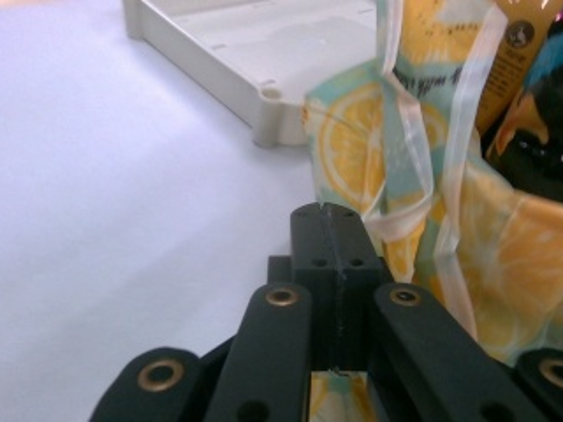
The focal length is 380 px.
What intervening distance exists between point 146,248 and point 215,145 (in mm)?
89

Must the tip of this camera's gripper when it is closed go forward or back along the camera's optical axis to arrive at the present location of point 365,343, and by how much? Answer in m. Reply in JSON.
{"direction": "back", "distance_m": 0.033}

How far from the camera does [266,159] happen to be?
251mm

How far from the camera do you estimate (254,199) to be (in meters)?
0.23

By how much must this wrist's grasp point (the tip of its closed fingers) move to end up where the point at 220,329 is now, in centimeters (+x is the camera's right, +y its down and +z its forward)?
(-3.8, 4.7, 6.1)

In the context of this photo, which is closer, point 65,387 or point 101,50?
point 65,387

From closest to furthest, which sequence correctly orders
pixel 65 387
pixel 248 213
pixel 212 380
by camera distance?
pixel 212 380 < pixel 65 387 < pixel 248 213

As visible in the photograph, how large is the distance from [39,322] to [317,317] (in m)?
0.14

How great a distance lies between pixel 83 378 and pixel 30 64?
9.06 inches

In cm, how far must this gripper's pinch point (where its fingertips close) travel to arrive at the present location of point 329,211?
0.9

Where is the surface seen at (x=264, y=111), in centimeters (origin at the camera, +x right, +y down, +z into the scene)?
(-1.0, -6.2, 23.8)

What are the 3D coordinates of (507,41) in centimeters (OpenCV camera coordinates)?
(10.0, -7.5, 16.7)

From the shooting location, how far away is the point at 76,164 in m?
0.22

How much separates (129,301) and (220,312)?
42mm

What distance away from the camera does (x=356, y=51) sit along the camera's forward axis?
381 millimetres

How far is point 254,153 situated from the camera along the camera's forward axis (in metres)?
0.25

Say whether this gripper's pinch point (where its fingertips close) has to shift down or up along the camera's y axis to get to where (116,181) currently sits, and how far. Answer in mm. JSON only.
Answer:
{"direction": "up", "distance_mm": 24}

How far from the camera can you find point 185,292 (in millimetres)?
183

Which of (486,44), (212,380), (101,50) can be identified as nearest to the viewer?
(212,380)

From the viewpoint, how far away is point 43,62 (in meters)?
0.27

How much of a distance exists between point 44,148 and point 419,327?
23.4 cm

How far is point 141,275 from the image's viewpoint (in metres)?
0.18

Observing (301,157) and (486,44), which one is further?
(301,157)

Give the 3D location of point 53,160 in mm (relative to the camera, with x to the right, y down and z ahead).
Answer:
(-130, -29, 218)

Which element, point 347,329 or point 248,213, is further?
point 248,213

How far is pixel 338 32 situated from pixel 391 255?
0.36m

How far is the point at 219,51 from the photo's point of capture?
12.89 inches
